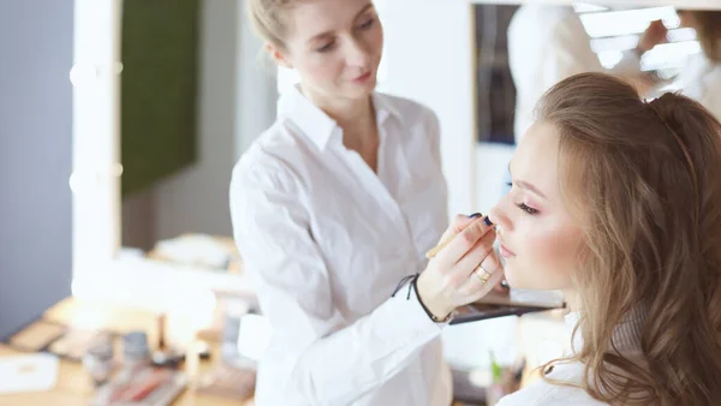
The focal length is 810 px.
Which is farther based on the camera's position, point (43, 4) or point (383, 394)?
point (43, 4)

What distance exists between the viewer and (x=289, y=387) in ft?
3.98

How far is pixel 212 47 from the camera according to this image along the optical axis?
1.95 m

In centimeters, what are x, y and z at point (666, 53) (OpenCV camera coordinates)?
(58, -29, 154)

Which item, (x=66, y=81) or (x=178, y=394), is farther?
(x=66, y=81)

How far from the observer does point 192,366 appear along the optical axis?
1910mm

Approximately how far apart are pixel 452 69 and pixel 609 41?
0.35 m

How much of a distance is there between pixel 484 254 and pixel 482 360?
972 mm

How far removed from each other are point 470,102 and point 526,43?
0.65ft

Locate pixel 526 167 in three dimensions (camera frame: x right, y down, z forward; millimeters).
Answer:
(201, -43, 975)

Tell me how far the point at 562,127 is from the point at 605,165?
7 cm

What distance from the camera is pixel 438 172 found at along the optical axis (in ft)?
4.81

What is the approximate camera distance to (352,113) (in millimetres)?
1374

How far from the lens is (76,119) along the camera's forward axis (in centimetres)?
212

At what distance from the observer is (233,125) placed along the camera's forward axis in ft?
6.45

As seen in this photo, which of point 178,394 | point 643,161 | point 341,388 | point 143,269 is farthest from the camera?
point 143,269

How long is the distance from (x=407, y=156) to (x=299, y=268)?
0.32m

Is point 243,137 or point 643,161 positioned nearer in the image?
point 643,161

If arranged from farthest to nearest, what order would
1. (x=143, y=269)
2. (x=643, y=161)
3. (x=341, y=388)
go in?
(x=143, y=269) → (x=341, y=388) → (x=643, y=161)

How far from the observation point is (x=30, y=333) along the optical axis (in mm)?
2066

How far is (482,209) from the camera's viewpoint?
1814 millimetres

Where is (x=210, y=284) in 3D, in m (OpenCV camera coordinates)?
(-0.38, 0.21, 2.06)

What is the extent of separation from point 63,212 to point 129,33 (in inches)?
21.3
